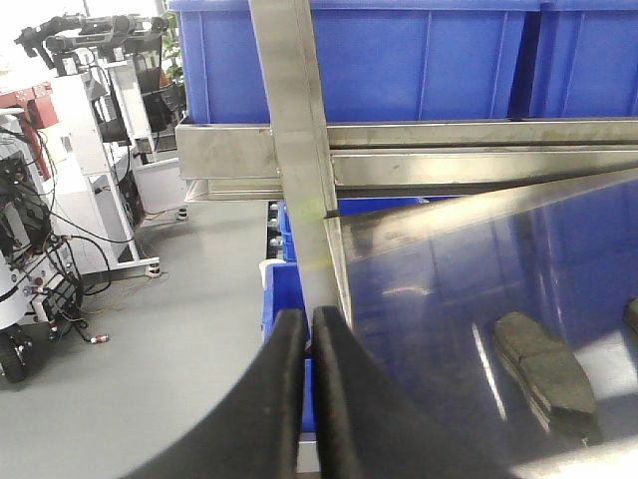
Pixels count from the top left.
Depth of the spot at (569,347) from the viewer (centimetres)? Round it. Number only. 33
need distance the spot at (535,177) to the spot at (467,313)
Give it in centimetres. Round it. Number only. 32
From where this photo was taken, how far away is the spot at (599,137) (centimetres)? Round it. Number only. 65
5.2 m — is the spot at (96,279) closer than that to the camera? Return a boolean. True
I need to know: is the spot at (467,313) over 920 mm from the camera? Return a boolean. False
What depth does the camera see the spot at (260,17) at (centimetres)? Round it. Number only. 52
